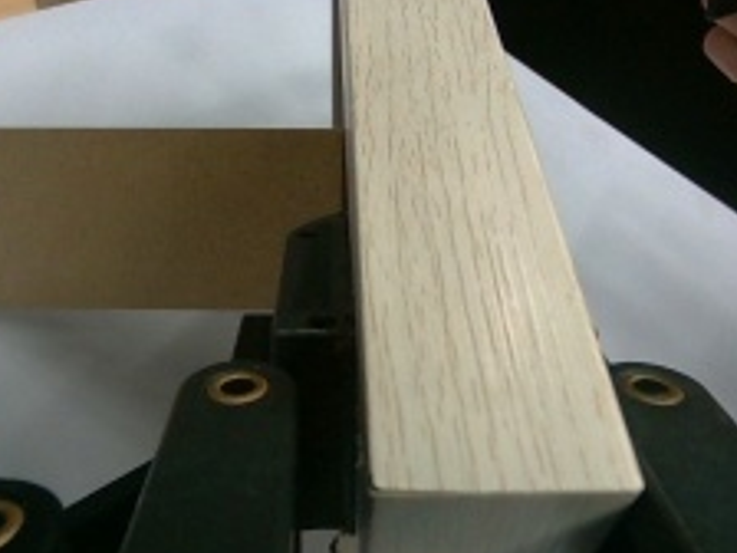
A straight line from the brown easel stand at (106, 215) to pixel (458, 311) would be 187 millimetres long.
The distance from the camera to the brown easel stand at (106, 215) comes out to 231 millimetres.
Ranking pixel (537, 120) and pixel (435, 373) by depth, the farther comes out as pixel (537, 120).
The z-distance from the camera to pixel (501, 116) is 95 millimetres.
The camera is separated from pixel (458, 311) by 73 millimetres.
